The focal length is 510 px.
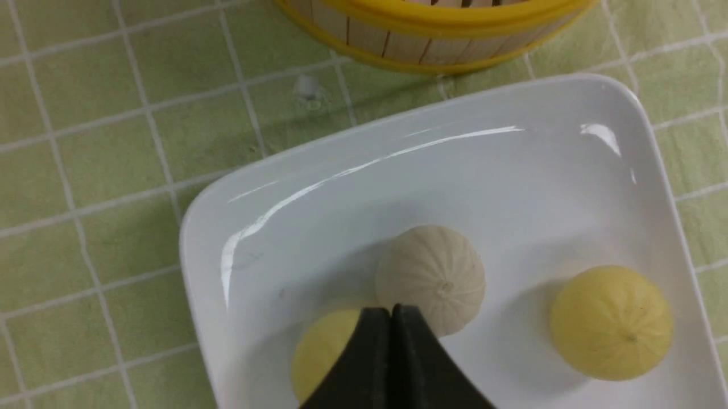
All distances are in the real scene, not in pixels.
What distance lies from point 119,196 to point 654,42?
11.55 inches

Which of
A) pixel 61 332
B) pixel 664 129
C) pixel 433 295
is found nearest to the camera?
pixel 433 295

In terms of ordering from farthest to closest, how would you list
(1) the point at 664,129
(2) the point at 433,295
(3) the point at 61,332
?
(1) the point at 664,129
(3) the point at 61,332
(2) the point at 433,295

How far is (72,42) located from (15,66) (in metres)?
0.030

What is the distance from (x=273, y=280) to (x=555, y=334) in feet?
0.463

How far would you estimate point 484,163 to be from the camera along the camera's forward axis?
266 millimetres

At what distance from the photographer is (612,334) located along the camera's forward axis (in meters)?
0.229

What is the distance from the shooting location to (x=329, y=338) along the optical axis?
0.228 m

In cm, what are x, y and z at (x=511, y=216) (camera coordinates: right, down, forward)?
(7.5, 0.3, 26.8)

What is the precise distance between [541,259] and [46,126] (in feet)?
0.845

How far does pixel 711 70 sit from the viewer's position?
0.932 ft

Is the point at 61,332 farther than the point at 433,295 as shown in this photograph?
Yes

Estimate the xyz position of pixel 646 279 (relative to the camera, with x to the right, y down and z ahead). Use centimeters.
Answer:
(13.4, 3.3, 24.7)

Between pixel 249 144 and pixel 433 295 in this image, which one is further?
pixel 249 144

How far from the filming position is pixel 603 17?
0.915 ft

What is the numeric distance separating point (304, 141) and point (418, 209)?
0.224 ft

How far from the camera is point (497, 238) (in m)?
0.267

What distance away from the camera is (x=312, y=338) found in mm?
231

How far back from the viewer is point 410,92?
0.883 feet

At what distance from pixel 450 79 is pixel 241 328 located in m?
0.167

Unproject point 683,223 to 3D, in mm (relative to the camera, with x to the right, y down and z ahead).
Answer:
(173, 7, 282)

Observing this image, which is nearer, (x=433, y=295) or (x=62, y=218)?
(x=433, y=295)

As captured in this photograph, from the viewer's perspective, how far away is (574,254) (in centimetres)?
27.0
